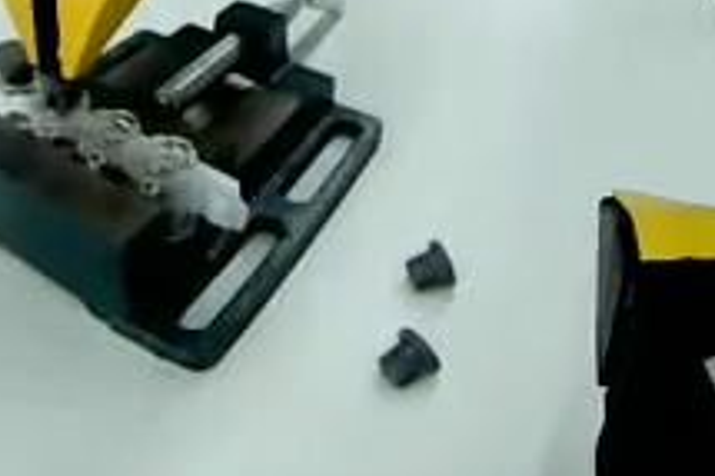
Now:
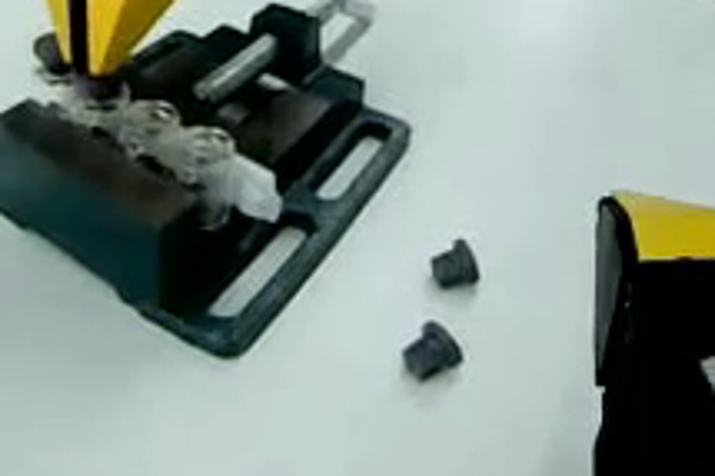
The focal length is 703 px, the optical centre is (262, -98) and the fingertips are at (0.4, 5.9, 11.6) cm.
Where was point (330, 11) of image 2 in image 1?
[297, 6]
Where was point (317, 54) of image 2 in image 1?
[284, 52]
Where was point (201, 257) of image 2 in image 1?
[166, 271]
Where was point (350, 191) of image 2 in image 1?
[321, 193]
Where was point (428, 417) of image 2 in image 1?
[406, 426]
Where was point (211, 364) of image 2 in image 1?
[183, 377]
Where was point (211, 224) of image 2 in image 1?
[176, 234]
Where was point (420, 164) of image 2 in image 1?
[393, 163]
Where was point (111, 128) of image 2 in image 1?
[72, 138]
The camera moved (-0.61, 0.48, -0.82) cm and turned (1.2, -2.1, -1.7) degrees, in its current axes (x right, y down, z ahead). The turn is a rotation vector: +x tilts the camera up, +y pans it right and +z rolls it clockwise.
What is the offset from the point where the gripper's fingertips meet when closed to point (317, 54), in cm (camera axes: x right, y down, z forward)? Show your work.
Match in image 1: (284, 52)
Lens distortion: small
Corrected for the turn = (284, 52) rotated by (-1.2, 2.1, 1.7) degrees = (305, 69)
Shift in y = 69 - 54 = 15 px
Pixels from centre = 69 - (-98) = 167 px
Depth = (focal length · move down - pixels from centre · move ahead) / shift = (703 · 0.48 - 167 · (-0.82)) / 15 = (337.44 - (-136.94)) / 15 = 474.38 / 15 = 31.6 cm
Right of the camera ≈ 2.5 cm
Down from the camera ≈ 7.0 cm
Offset = (right, down, depth) - fingertips = (2.5, 7.0, 31.6) - (0.4, 5.9, 11.6) = (2.1, 1.1, 20.0) cm
Would the fingertips close on that exact spot? no
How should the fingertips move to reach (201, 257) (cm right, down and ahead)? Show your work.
Match in image 1: (166, 271)
Lens distortion: too large to triangulate
Estimated depth ≈ 20.8 cm
Right of the camera ≈ -2.0 cm
Down from the camera ≈ 11.6 cm
Offset = (right, down, depth) - fingertips = (-2.0, 11.6, 20.8) - (0.4, 5.9, 11.6) = (-2.4, 5.7, 9.2) cm
Would the fingertips close on that exact spot? no
